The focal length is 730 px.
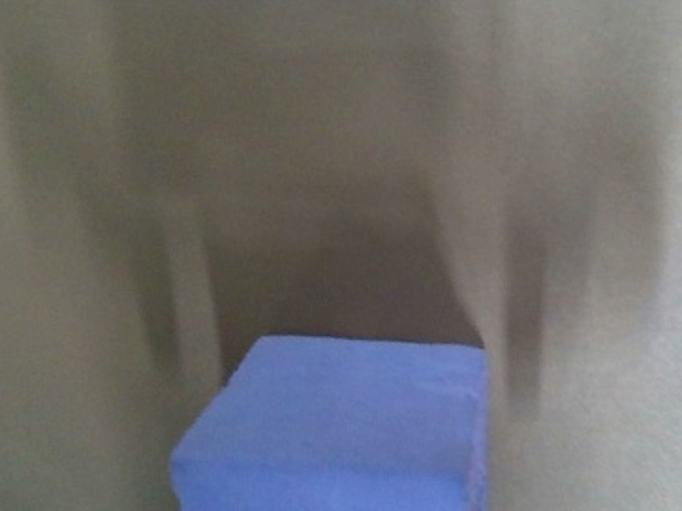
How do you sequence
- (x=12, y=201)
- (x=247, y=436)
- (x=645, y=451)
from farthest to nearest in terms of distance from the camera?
(x=12, y=201) > (x=645, y=451) > (x=247, y=436)

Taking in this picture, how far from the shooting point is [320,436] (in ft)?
0.472

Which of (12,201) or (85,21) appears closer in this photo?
(85,21)

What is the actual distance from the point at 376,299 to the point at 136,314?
0.071 m

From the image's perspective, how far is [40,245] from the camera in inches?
8.28

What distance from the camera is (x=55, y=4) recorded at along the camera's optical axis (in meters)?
0.185

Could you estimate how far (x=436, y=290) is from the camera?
0.585 ft

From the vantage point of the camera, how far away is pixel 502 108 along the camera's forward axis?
160 millimetres

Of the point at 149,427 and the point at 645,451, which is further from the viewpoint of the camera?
the point at 149,427

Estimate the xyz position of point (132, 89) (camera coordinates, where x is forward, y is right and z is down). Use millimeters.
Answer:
(186, -51, -40)

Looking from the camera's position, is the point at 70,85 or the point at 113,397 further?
the point at 113,397

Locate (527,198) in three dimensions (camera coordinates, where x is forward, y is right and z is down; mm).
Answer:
(165, 42, -13)

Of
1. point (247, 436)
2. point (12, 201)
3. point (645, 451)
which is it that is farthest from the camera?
point (12, 201)

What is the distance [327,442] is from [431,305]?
0.171 feet

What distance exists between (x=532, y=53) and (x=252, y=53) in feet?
0.209

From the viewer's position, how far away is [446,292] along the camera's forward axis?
17.8 cm

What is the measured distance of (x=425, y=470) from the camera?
0.428ft

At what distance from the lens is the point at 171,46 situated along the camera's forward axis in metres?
0.179

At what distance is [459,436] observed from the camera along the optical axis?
14.1 cm

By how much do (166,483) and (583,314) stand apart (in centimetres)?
13.8

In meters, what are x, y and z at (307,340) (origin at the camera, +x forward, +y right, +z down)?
(0.188, -0.008, 0.022)

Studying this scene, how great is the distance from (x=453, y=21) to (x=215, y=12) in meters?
0.055

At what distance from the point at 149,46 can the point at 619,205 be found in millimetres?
116
